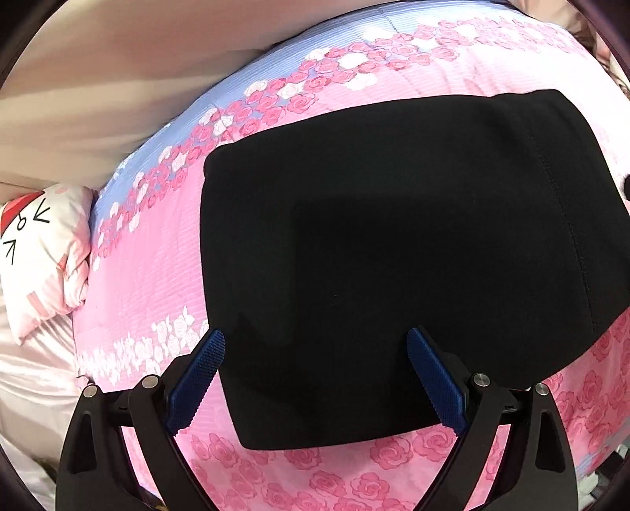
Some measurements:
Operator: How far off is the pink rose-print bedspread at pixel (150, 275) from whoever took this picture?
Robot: Seen from the camera, the pink rose-print bedspread at pixel (150, 275) lies at a depth of 10.7 inches.
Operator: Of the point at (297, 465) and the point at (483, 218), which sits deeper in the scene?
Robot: For the point at (297, 465) versus the point at (483, 218), the deeper object is the point at (297, 465).
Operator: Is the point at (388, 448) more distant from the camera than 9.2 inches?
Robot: No.
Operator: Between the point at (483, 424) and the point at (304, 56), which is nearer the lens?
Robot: Between the point at (304, 56) and the point at (483, 424), the lens is nearest to the point at (483, 424).
